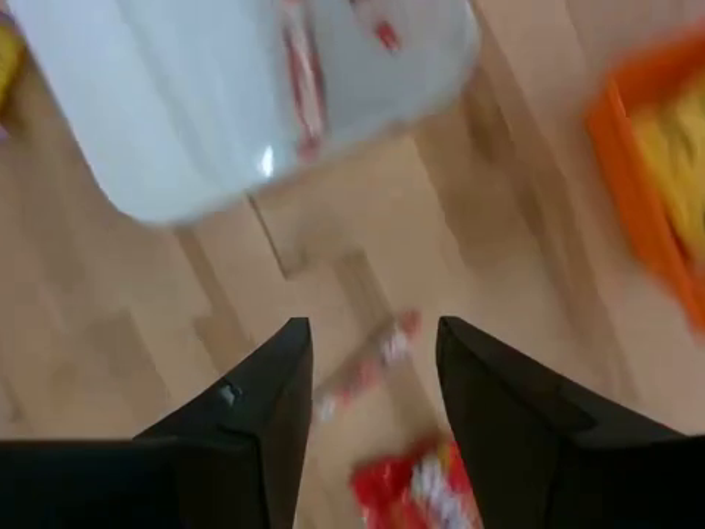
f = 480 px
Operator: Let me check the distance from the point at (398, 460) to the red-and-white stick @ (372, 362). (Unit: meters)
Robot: About 0.056 meters.
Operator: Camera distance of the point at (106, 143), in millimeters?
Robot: I'd estimate 172 millimeters.
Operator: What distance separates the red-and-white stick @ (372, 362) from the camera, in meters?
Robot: About 0.252 meters from the camera.
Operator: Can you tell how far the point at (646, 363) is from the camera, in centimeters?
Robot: Estimated at 24.5 centimeters.
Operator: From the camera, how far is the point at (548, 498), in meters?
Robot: Looks like 0.063 meters.
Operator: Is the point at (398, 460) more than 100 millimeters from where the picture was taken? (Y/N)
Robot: Y.
